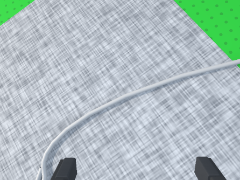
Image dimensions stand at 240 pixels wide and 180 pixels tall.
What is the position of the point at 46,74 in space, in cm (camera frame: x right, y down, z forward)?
(-10.9, -2.3, 26.8)

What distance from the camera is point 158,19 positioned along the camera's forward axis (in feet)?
0.828

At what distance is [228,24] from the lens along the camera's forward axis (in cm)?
23.2

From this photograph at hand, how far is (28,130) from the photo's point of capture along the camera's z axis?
0.832 ft

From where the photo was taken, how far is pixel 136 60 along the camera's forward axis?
24.5cm

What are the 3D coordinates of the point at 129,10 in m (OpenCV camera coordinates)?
(0.014, -0.117, 0.265)

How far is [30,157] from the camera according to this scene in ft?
0.801

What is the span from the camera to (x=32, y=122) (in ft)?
0.836

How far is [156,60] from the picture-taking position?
0.786 feet

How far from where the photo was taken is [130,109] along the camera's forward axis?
0.232 metres

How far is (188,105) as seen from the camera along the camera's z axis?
21.9cm

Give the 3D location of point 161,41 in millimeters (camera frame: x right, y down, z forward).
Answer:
(58, -66, 244)
